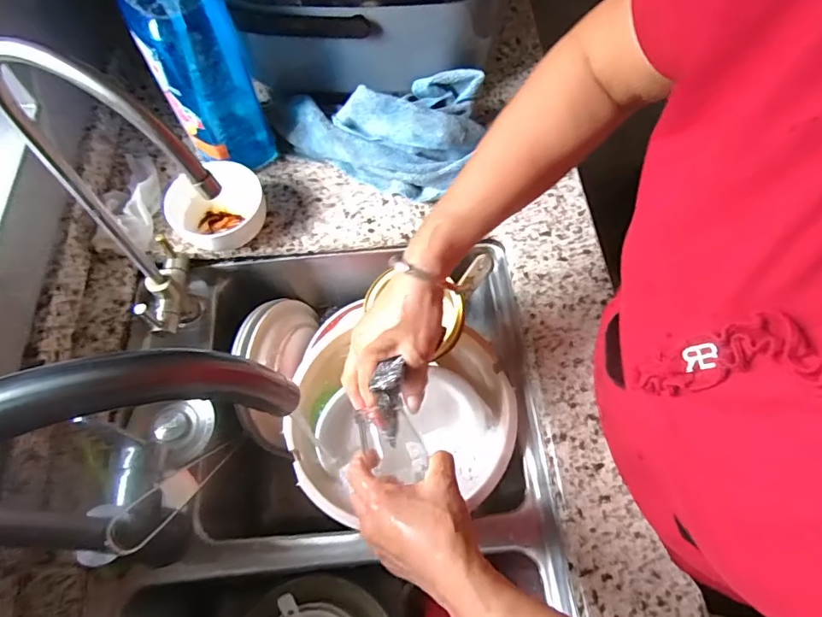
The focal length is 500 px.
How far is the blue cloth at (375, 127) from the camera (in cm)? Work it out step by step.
Edges: (266, 113), (484, 76)
True size ~ 26.6 cm
Size in pixels = sqrt((484 - 266)**2 + (113 - 76)**2) = 221 px
Distance = focal length * true size / size in pixels = 500 * 26.6 / 221 = 60.2 cm
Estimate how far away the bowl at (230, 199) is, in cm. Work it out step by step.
Edges: (162, 205), (266, 205)
True size ~ 11.9 cm
Size in pixels = 266 - 162 = 104 px
Distance = focal length * true size / size in pixels = 500 * 11.9 / 104 = 57.2 cm
